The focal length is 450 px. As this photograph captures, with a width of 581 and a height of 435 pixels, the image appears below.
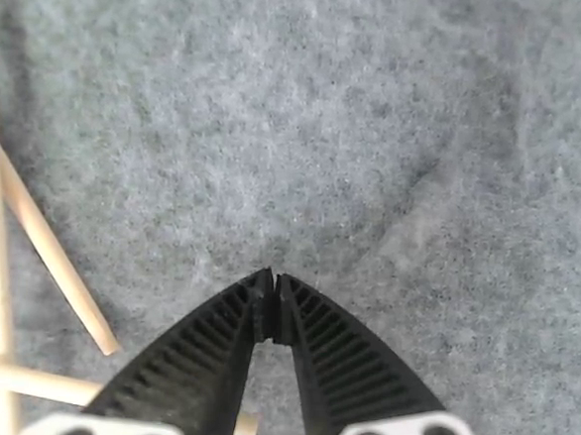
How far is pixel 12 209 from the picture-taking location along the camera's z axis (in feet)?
0.415

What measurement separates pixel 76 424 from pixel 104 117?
0.279ft

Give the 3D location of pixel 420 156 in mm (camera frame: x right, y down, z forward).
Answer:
(41, -20, 141)

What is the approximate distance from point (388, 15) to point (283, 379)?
118 mm

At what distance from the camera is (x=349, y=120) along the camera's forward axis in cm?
13.7

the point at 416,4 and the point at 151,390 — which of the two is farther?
the point at 416,4

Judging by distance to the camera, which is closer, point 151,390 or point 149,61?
point 151,390

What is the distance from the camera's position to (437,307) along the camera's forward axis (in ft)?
0.480

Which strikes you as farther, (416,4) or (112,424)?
(416,4)

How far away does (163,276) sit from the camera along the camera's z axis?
135mm

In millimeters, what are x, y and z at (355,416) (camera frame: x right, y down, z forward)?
(12, 36, 81)

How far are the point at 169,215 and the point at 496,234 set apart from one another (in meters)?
0.105

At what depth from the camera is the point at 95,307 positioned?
0.133 m

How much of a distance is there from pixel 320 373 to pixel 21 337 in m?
0.093

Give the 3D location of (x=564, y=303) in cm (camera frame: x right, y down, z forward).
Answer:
(9.4, 3.0, 15.1)

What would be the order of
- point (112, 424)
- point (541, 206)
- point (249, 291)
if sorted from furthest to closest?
point (541, 206) → point (249, 291) → point (112, 424)

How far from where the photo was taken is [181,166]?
133 mm

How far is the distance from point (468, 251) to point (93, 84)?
12.5cm

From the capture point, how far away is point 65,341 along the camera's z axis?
13.4 centimetres

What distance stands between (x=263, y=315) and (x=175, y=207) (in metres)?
0.043

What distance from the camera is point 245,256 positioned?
0.138m

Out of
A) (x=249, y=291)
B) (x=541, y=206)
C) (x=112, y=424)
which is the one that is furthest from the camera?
(x=541, y=206)

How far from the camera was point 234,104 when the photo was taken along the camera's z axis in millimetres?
133
